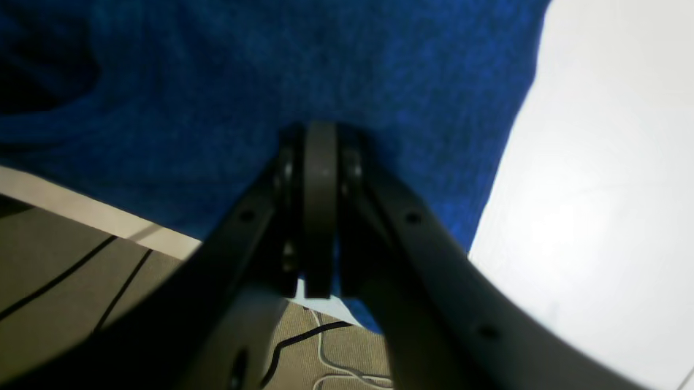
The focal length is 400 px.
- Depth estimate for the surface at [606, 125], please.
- 14.1 centimeters.
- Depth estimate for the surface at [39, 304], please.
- 126.1 centimeters.
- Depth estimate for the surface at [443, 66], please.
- 13.6 centimeters.
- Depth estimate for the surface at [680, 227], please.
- 14.8 centimeters.
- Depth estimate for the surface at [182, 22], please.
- 14.3 centimeters.
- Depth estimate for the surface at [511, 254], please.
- 16.0 centimeters.
